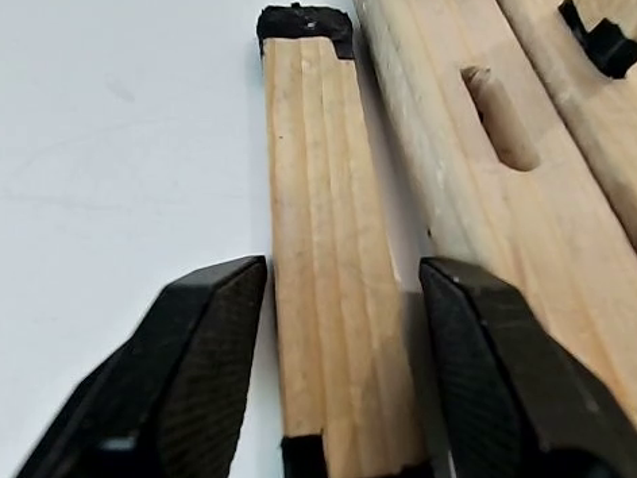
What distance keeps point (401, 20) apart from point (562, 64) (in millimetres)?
45

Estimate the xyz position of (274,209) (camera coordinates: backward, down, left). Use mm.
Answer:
(-100, -7, 11)

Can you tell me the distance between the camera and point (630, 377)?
7.4 cm

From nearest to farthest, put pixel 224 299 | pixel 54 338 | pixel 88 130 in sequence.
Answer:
pixel 224 299, pixel 54 338, pixel 88 130

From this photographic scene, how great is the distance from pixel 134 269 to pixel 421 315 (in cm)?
7.4

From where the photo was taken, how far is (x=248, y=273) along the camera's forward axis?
0.294 feet

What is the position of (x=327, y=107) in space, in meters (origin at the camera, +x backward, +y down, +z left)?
(-0.114, -0.037, -0.003)

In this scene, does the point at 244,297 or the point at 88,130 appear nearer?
the point at 244,297

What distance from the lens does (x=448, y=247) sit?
96 mm

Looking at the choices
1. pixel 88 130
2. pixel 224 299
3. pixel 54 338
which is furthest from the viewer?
pixel 88 130

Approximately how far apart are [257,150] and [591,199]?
92mm

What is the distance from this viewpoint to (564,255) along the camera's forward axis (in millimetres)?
83

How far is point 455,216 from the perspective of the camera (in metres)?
0.092

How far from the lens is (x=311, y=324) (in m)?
0.087

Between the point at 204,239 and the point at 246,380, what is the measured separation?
43 millimetres

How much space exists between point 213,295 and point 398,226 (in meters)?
0.061

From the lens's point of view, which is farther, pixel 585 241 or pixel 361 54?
pixel 361 54

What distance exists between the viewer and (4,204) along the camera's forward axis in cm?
11.4

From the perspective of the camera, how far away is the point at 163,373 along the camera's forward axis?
59 mm

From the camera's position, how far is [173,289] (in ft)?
0.246

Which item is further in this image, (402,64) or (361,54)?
(361,54)

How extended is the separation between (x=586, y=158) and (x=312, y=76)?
76 millimetres

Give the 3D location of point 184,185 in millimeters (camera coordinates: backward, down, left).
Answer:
(-120, -15, 39)
